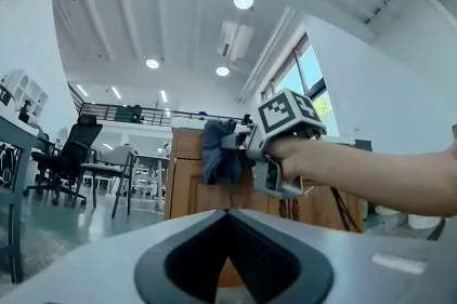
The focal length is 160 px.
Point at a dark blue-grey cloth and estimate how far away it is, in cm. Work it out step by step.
Location: (223, 168)
Opposite edges: (219, 121), (224, 183)
Size in pixels = √((224 − 219)² + (183 − 121)²) = 62 px
Real size ≈ 13.5 cm
Depth = focal length × real size / size in pixels = 160 × 13.5 / 62 = 34.8 cm
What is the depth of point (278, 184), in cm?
23.7
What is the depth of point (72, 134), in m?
1.677
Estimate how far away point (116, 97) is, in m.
6.941
